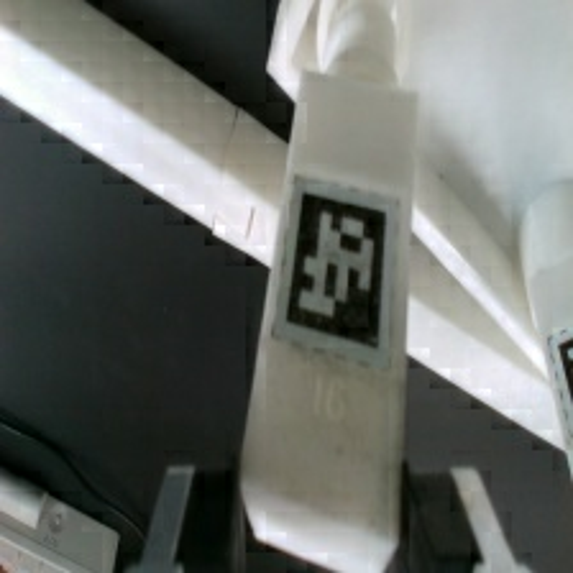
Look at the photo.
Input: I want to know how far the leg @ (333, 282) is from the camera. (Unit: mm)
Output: Roughly 85 mm
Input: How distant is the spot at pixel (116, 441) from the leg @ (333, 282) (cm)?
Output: Roughly 29.7 cm
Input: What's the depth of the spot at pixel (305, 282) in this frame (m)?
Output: Roughly 0.085 m
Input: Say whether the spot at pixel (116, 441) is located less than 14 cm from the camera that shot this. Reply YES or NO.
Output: NO
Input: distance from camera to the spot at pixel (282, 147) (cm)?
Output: Roughly 19.0 cm
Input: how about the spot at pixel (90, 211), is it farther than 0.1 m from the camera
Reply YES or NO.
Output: YES
